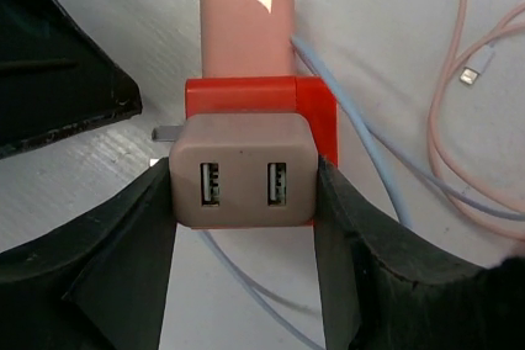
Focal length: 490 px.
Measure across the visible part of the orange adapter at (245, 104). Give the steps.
Real span ≈ 5.2 cm
Edges: (185, 104), (335, 104)
Apparent span = 335 − 185 = 150 px
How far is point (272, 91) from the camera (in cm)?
16.8
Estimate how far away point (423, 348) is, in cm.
5.3
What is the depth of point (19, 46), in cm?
14.6
